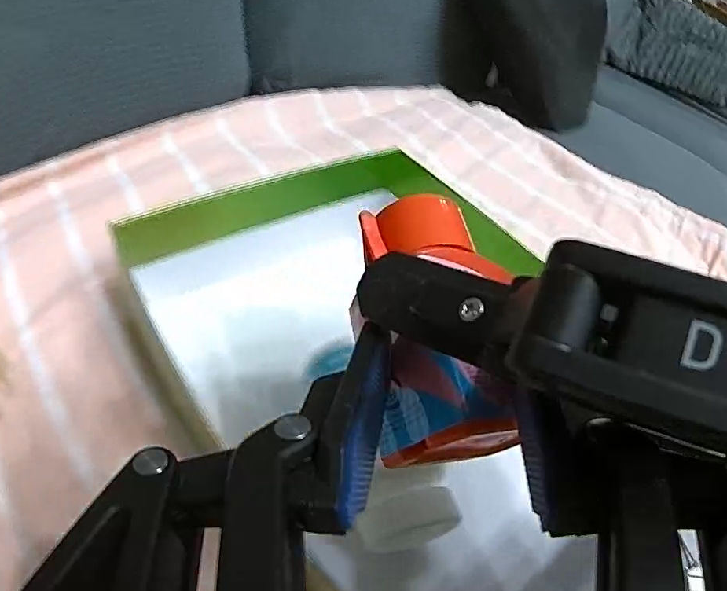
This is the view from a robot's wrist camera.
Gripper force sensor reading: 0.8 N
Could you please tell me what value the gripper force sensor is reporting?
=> The gripper force sensor is reporting 0.8 N.
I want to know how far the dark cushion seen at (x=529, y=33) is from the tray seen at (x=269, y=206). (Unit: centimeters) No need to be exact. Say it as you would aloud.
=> Forty-five centimetres
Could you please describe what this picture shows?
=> A black robotic gripper is holding a small container with an orange-red cap over a white-bottomed, green-sided tray on a pink and white striped cloth, with dark grey cushions behind.
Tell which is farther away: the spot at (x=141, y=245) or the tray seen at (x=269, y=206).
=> The tray seen at (x=269, y=206)
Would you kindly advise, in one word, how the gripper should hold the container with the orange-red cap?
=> Gently
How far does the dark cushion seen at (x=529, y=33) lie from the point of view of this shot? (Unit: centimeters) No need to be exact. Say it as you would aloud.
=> Fifty-one centimetres
